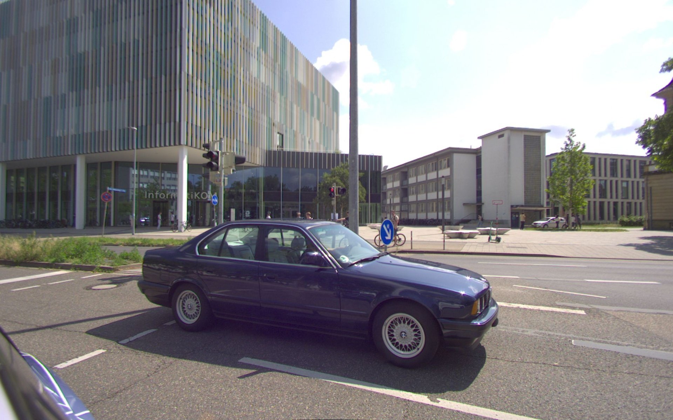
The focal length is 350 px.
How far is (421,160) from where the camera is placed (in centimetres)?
5934

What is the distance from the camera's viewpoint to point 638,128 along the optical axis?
20812 millimetres

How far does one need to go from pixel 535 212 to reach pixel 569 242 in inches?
1232

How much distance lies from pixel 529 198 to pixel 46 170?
66.1 m

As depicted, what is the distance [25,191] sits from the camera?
48254mm

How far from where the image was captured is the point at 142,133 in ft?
115

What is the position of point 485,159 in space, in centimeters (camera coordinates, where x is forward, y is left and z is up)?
(4994, -2210, 693)

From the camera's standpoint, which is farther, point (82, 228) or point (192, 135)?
point (82, 228)

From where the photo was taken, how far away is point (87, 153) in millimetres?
37374

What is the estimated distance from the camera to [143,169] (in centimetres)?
4812

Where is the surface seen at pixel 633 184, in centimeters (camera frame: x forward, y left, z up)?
(6499, -5626, 434)

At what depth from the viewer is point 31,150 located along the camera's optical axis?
4074cm

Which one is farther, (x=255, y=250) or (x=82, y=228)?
(x=82, y=228)

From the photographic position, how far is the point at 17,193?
162 ft

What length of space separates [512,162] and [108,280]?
4861 centimetres

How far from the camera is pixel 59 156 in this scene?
39060 mm

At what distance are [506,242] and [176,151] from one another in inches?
1219

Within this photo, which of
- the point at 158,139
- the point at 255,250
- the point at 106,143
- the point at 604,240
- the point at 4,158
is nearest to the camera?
the point at 255,250

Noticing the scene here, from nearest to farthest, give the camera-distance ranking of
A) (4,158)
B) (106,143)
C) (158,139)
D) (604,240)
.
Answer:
1. (604,240)
2. (158,139)
3. (106,143)
4. (4,158)

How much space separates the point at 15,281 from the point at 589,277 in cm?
1379

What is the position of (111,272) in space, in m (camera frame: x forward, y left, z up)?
(9.06, 5.70, -1.60)

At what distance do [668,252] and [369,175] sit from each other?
3634 cm
